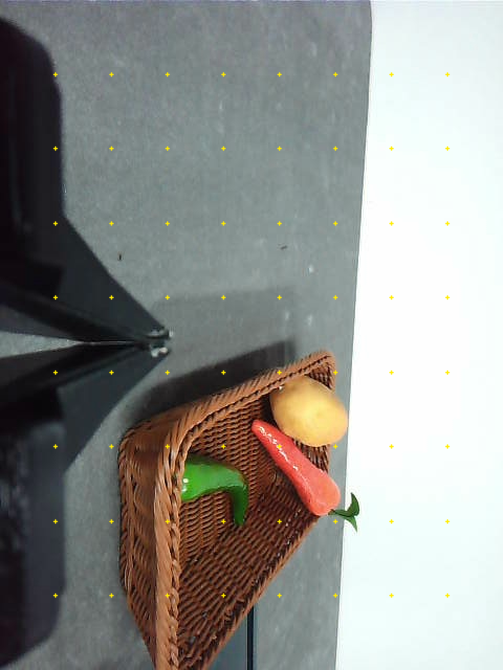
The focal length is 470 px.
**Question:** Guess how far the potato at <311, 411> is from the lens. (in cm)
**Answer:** 45.3 centimetres

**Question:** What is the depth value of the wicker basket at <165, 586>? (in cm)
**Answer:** 28.7 centimetres

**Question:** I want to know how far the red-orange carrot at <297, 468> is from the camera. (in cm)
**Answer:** 48.7 centimetres

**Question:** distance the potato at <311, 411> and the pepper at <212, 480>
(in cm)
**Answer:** 13.4 centimetres

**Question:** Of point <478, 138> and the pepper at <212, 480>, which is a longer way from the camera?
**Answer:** point <478, 138>

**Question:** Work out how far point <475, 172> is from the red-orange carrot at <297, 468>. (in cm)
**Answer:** 47.2 centimetres

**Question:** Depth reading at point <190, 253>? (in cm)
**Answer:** 37.2 centimetres

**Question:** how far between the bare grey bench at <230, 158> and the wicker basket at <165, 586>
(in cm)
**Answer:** 32.4 centimetres

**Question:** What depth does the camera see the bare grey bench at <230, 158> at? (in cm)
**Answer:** 40.2 centimetres

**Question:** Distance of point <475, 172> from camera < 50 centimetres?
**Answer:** nope

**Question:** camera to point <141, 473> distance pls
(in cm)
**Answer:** 30.1 centimetres

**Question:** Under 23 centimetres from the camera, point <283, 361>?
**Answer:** nope

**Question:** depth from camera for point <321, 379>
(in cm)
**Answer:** 52.2 centimetres

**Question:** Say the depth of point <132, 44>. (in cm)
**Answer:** 29.4 centimetres

